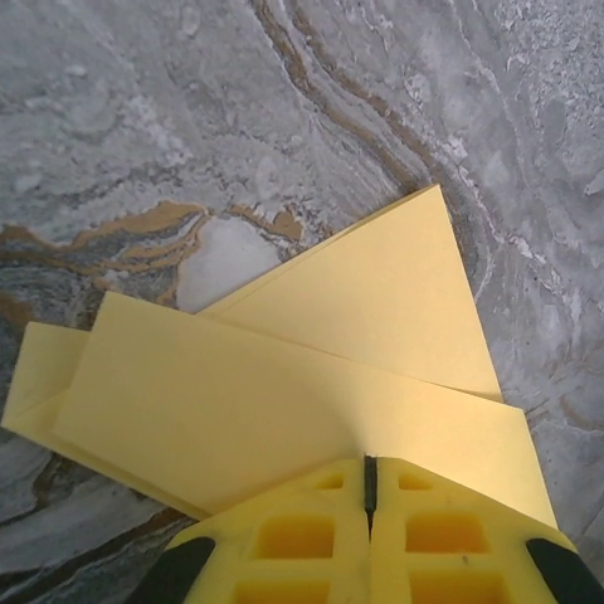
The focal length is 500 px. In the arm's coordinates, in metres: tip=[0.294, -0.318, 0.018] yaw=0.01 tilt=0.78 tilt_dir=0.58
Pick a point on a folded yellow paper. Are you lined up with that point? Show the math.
Folded yellow paper: at (332, 379)
Spot straight below the gripper: (357, 482)
Gap right in the image ≈ -0.007 m
Gap up in the image ≈ 0.022 m
Image right, in the arm's axes = (cos(yaw), sin(yaw)) = (cos(0.01), sin(0.01)) = (1.000, 0.010)
Image up, in the arm's axes = (-sin(yaw), cos(yaw)) = (-0.010, 1.000)
Move = gap right × image right + gap up × image up = -0.007 × (1.000, 0.010) + 0.022 × (-0.010, 1.000) = (-0.007, 0.022) m
New position = tip + move = (0.294, -0.318) + (-0.007, 0.022) = (0.287, -0.296) m
Distance to move = √((-0.007)² + 0.022²) = 0.023 m
Lined up (within 0.02 m)? 0.023 ≥ 0.02, so no
